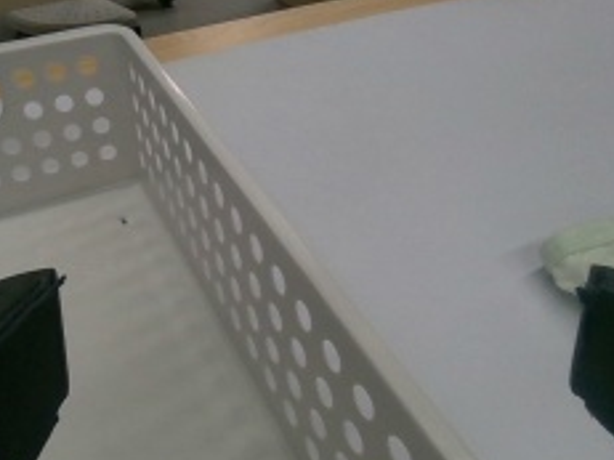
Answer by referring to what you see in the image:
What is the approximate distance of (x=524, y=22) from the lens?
494 mm

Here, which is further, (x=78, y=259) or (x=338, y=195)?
(x=338, y=195)

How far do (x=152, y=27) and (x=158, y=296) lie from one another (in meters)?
1.893

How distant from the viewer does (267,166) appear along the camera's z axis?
32.9 cm

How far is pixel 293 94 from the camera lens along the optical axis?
15.41 inches

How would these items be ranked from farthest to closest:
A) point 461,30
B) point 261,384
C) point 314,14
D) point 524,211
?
point 314,14
point 461,30
point 524,211
point 261,384

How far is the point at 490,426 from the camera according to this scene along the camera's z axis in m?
0.211

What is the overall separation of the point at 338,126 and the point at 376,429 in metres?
0.254

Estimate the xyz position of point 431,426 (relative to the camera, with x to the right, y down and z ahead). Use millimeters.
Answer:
(25, 40, 118)

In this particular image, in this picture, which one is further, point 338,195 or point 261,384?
point 338,195

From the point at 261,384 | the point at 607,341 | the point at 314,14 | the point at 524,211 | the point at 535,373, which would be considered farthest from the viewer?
the point at 314,14

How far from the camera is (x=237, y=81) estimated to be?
0.405m

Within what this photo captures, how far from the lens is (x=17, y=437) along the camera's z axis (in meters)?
0.074

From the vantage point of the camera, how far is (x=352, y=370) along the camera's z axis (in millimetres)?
139

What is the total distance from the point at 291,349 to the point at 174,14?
6.777ft

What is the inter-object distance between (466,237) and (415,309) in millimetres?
56

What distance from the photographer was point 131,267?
10.25 inches

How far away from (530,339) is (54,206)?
234 mm

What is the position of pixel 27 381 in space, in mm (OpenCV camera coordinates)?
(-39, 21, 77)

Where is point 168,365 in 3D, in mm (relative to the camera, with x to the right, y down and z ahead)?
(-55, 53, 220)

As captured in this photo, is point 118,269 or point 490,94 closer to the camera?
point 118,269

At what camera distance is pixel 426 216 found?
0.300 metres

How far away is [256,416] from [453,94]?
27.4 cm
